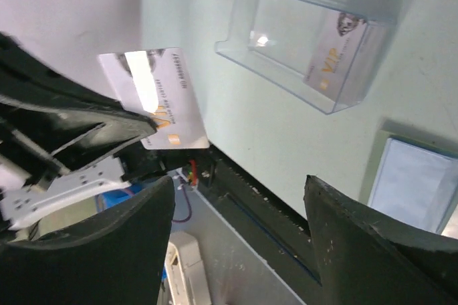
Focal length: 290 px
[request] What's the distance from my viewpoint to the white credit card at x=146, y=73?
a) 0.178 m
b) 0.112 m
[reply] a
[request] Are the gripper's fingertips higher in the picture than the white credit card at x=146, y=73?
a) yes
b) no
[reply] b
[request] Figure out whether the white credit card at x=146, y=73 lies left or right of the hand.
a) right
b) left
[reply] b
